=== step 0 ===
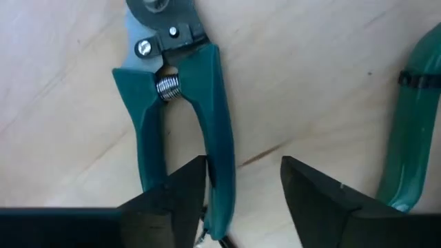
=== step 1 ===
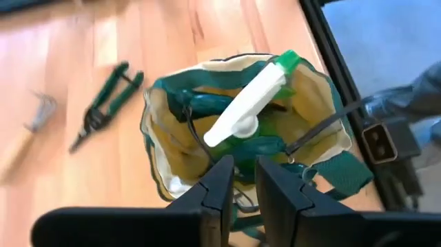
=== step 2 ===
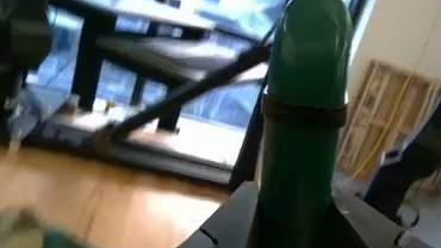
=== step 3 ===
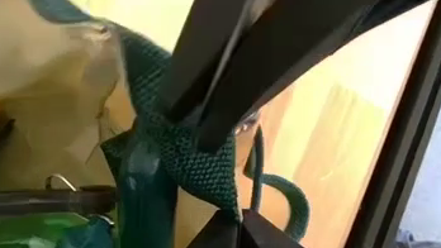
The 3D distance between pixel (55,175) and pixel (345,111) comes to 18.2 cm.
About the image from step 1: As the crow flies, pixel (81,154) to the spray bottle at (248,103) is 30.6 cm.
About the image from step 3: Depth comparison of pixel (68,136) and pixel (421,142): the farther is pixel (421,142).
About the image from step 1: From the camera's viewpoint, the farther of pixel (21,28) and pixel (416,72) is pixel (416,72).
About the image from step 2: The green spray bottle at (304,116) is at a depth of 8.3 cm.
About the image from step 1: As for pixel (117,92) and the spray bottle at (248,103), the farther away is pixel (117,92).
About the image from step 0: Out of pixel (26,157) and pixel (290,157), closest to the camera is pixel (290,157).
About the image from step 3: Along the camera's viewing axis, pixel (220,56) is 8.3 cm out.
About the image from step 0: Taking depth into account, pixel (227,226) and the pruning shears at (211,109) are 6.1 cm apart.
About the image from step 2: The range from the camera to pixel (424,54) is 319.1 cm.
